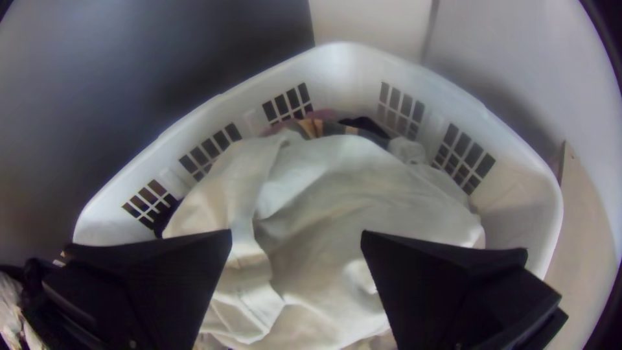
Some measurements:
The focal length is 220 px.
Operator: what's the real distance point [221, 105] to point [127, 171]
[A] 0.168m [B] 0.113m
Robot: [A] 0.168m
Operator: what's the real distance point [446, 228] to the crumpled off-white cloth near [337, 201]
[A] 0.292m [B] 0.086m [C] 0.159m
Robot: [B] 0.086m
Operator: what's the real distance point [153, 34] to point [296, 117]
[A] 0.579m [B] 1.020m
Robot: [A] 0.579m
Operator: what's the real distance point [146, 91] to point [168, 70]
[A] 0.043m [B] 0.068m [C] 0.107m [D] 0.169m
Robot: [C] 0.107m
